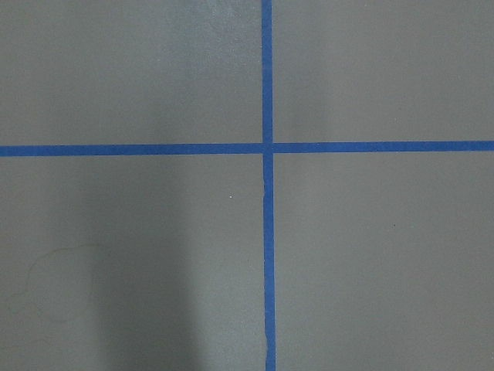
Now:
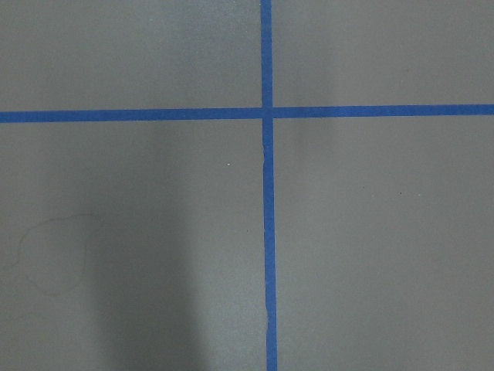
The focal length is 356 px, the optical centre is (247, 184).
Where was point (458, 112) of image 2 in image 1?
[449, 148]
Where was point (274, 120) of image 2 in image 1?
[274, 155]
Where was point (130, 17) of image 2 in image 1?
[138, 57]
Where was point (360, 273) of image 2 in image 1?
[356, 302]
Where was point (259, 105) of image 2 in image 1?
[260, 141]
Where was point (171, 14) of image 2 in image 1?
[177, 54]
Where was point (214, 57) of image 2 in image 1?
[218, 95]
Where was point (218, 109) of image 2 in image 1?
[220, 144]
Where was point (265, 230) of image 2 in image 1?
[265, 260]
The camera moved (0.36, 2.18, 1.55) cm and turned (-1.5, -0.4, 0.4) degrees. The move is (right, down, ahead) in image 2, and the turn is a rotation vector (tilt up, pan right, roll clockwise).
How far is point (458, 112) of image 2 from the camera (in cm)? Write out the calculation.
Match in image 1: (449, 148)
Lens distortion: small
Corrected for the turn = (449, 148) rotated by (1.5, 0.4, -0.4) degrees = (453, 137)
Disparity in y = 137 - 112 = 25 px
Pixels from centre = 137 - 184 = -47 px
Depth = (focal length × move down - pixels from centre × move ahead) / disparity = (356 × 2.18 - (-47) × 1.55) / 25 = (776.08 - (-72.85)) / 25 = 848.93 / 25 = 34.0 cm
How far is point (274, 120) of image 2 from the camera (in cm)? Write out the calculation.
Match in image 1: (274, 155)
Lens distortion: small
Corrected for the turn = (274, 155) rotated by (1.5, 0.4, -0.4) degrees = (276, 145)
Disparity in y = 145 - 120 = 25 px
Pixels from centre = 145 - 184 = -39 px
Depth = (focal length × move down - pixels from centre × move ahead) / disparity = (356 × 2.18 - (-39) × 1.55) / 25 = (776.08 - (-60.45)) / 25 = 836.53 / 25 = 33.5 cm
